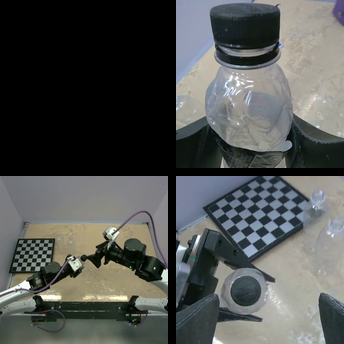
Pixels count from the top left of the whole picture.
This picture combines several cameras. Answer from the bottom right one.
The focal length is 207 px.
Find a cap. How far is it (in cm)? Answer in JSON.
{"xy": [246, 289], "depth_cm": 21.8}
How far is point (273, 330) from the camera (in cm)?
53.8
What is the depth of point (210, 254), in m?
0.239
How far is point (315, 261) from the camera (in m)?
0.567
